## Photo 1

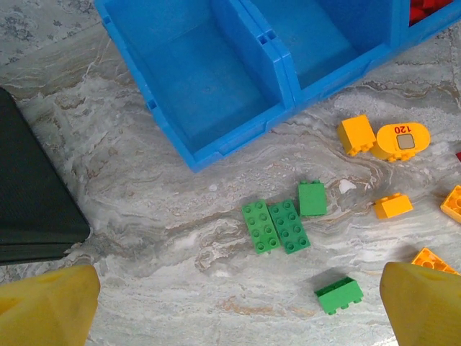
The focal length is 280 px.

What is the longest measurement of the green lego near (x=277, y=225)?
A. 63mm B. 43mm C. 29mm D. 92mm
A. 63mm
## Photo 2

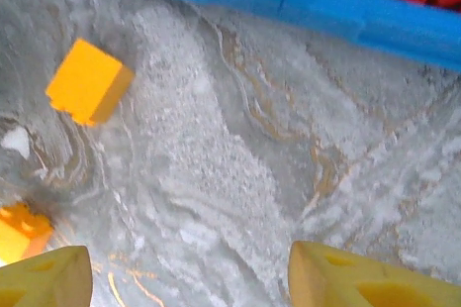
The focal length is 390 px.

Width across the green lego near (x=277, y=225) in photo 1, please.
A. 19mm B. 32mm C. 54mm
B. 32mm
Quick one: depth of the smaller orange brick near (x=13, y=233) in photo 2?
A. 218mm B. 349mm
A. 218mm
